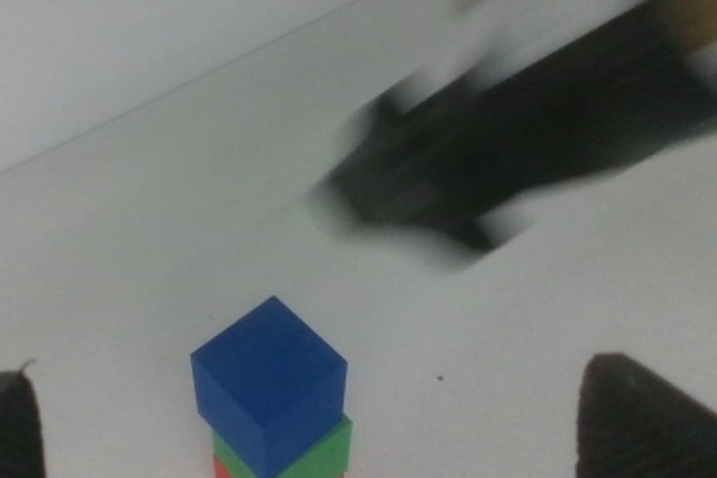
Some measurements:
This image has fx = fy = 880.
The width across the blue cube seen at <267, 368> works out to 7 cm.
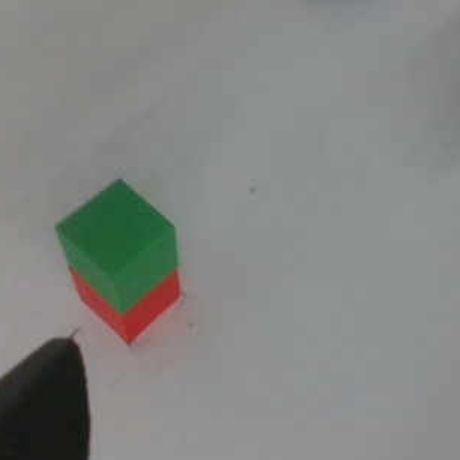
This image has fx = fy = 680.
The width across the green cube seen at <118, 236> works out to 7 cm.
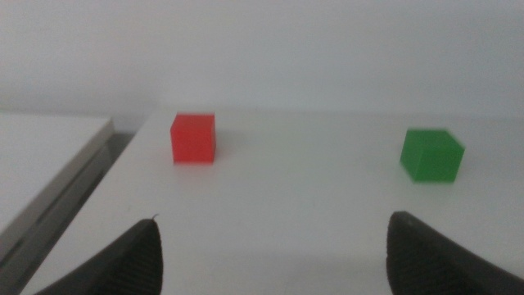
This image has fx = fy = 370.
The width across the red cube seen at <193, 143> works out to 5 cm.
